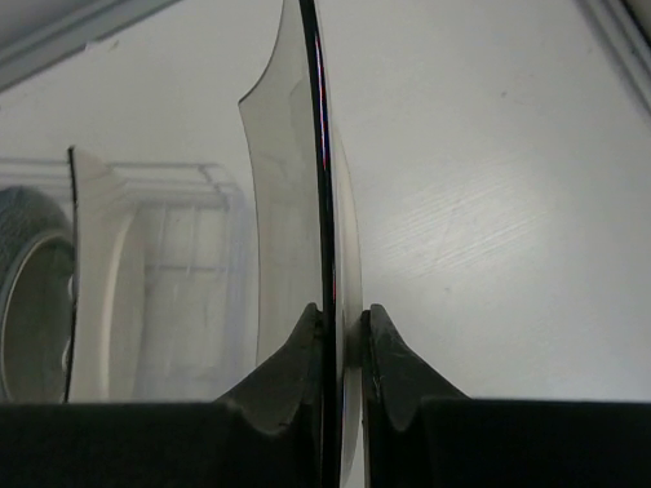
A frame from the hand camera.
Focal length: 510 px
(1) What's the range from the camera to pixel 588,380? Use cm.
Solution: Approximately 46.6 cm.
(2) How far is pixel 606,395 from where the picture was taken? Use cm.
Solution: Roughly 46.3 cm.
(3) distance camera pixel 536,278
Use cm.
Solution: Pixel 536,278 sits about 48.0 cm away.
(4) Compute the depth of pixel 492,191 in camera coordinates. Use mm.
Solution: 491 mm, roughly.
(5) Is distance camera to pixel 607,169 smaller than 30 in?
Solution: Yes
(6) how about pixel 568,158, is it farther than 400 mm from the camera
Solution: Yes
